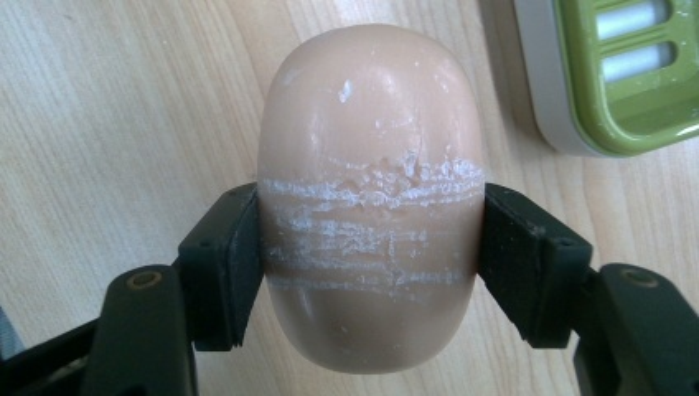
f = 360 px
Operator: Can the hand, opened 9 centimetres, get around the soap bar near (370, 160)?
Robot: Yes.
Operator: Longest side of the soap bar near (370, 160) — how long? Report lengths in centimeters.
Robot: Probably 7.8 centimetres.
Operator: Give the depth of the green soap dish near (612, 70) relative to the camera. Report lengths in centimeters.
Robot: Around 14.4 centimetres.
